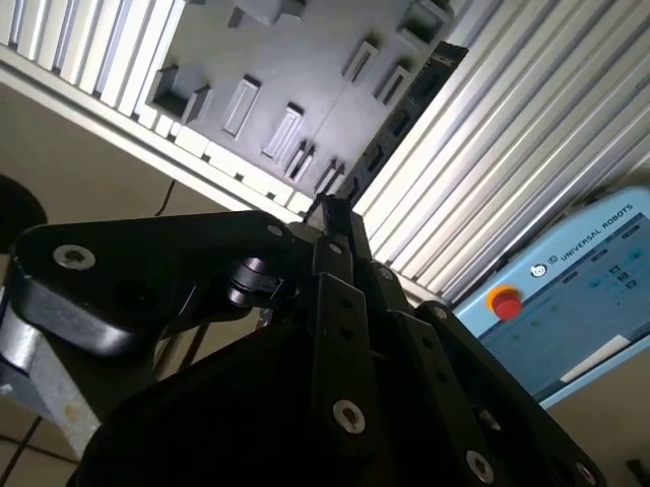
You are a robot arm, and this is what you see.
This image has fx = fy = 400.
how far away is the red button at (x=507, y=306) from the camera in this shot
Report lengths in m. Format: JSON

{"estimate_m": 0.426}

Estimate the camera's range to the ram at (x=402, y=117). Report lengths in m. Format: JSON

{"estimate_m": 0.161}

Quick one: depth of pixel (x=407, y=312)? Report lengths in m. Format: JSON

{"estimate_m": 0.110}

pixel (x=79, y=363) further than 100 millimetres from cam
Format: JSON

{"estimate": false}

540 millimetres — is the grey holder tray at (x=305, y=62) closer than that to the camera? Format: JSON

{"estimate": true}

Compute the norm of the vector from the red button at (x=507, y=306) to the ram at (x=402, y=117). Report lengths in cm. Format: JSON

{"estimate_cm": 33.3}

